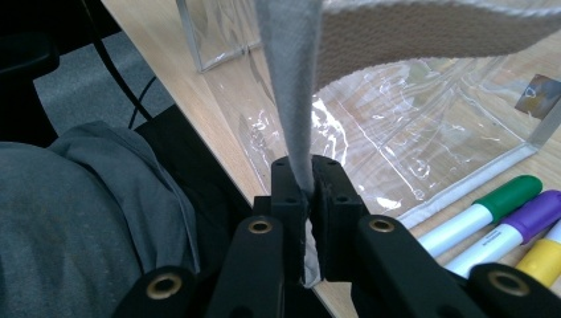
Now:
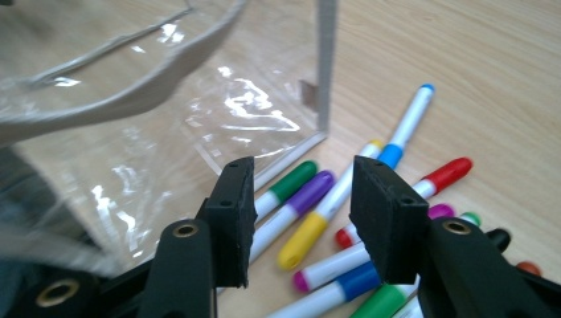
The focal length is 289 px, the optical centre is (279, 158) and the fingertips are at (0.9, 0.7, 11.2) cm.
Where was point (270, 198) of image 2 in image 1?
[483, 212]
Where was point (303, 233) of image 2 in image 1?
[541, 265]
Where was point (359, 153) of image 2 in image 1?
out of view
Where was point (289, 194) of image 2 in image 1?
[507, 211]
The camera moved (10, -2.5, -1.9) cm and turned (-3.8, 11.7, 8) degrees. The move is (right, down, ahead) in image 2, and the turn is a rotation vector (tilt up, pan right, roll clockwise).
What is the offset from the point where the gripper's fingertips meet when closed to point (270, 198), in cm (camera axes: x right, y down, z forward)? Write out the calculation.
Match in image 1: (483, 212)
Lens distortion: small
With the camera's turn undone = (483, 212) rotated by (3.8, -11.7, -8) degrees = (407, 166)
Shift in x = 407 - 270 = 137 px
Pixels from centre = 407 - 279 = 128 px
Depth = (focal length * move right - pixels from centre * move ahead) / shift = (289 * 10 - 128 * (-1.9)) / 137 = (2890 - (-243.2)) / 137 = 3133.2 / 137 = 22.9 cm
Right of the camera = (x - centre x) * depth / focal length = (270 - 279) * 22.9 / 289 = -0.7 cm
Down from the camera = (y - centre y) * depth / focal length = (198 - 158) * 22.9 / 289 = 3.2 cm
Offset = (right, down, depth) - fingertips = (-0.7, 3.2, 22.9) - (0.9, 0.7, 11.2) = (-1.6, 2.5, 11.7) cm
Between the fingers? no
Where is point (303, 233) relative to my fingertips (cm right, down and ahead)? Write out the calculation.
Match in image 1: (541, 265)
Lens distortion: small
With the camera's turn undone = (541, 265) rotated by (3.8, -11.7, -8) degrees = (455, 203)
Shift in x = 455 - 303 = 152 px
Pixels from centre = 455 - 279 = 176 px
Depth = (focal length * move right - pixels from centre * move ahead) / shift = (289 * 10 - 176 * (-1.9)) / 152 = (2890 - (-334.4)) / 152 = 3224.4 / 152 = 21.2 cm
Right of the camera = (x - centre x) * depth / focal length = (303 - 279) * 21.2 / 289 = 1.8 cm
Down from the camera = (y - centre y) * depth / focal length = (233 - 158) * 21.2 / 289 = 5.5 cm
Offset = (right, down, depth) - fingertips = (1.8, 5.5, 21.2) - (0.9, 0.7, 11.2) = (0.9, 4.8, 10.0) cm
Between the fingers? no
